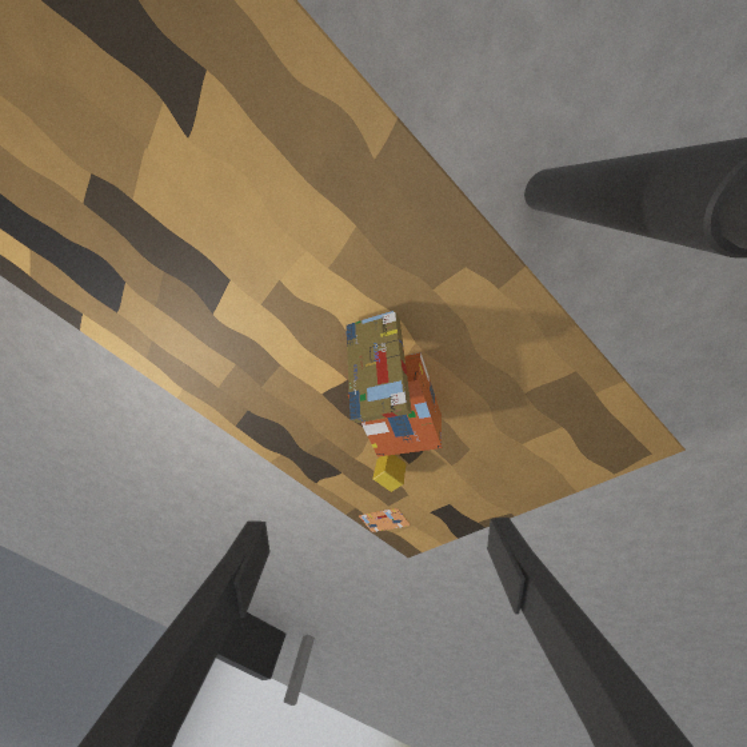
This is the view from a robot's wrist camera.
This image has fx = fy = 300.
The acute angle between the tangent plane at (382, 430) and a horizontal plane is 0°.
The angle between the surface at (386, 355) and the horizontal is 52°.
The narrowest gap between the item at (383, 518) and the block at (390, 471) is 0.10 m.
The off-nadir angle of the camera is 33°.
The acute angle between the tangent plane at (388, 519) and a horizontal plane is 0°.
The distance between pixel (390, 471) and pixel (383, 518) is 0.18 m.
